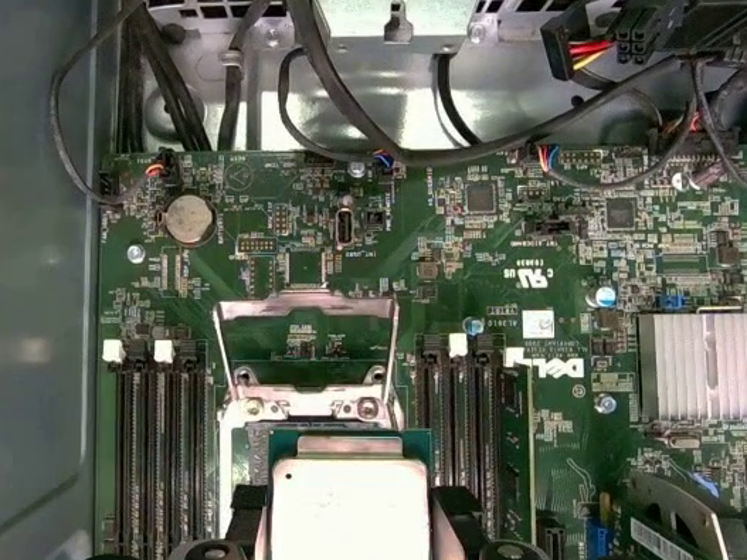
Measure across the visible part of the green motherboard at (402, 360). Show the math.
Physical size ≈ 21.7 cm
Opposite edges: (104, 357), (640, 363)
Size in the image = sqrt((640 - 104)^2 + (363 - 357)^2) = 536 px
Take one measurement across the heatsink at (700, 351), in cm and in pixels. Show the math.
Physical size ≈ 4.2 cm
Opposite edges: (700, 314), (700, 420)
Size in the image = 420 - 314 = 106 px
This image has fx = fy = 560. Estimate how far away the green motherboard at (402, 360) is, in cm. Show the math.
Distance from the camera = focal length * physical size / size in the image = 560 * 21.7 / 536 = 22.7 cm
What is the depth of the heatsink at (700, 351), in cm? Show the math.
Distance from the camera = focal length * physical size / size in the image = 560 * 4.2 / 106 = 22.2 cm
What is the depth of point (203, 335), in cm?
23.6
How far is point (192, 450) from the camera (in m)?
0.230
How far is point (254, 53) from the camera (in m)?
0.259
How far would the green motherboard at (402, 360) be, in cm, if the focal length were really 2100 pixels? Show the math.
Distance from the camera = focal length * physical size / size in the image = 2100 * 21.7 / 536 = 85.0 cm
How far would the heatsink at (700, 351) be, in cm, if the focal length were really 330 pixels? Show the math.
Distance from the camera = focal length * physical size / size in the image = 330 * 4.2 / 106 = 13.1 cm
